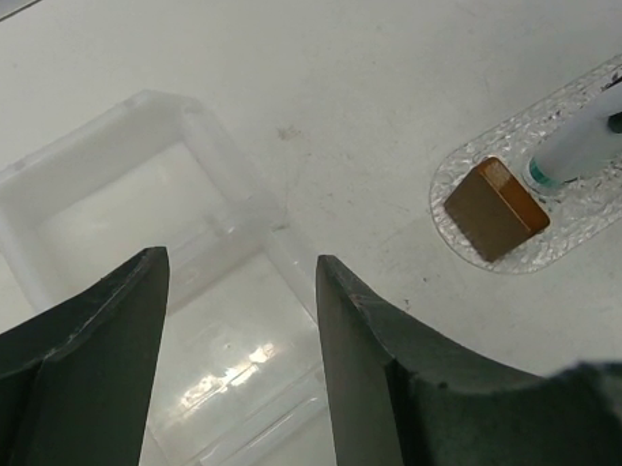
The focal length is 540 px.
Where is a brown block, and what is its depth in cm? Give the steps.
Pixel: (494, 210)
Opposite edges: (467, 176), (520, 243)
Size in the image = √((520 - 467)² + (243 - 176)²) = 85 px
True size ≈ 5.8 cm
Distance from the camera = focal length × true size / size in the image = 540 × 5.8 / 85 = 36.8 cm
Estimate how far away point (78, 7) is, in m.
0.523
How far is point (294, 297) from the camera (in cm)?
41.6
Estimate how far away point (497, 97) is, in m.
0.475
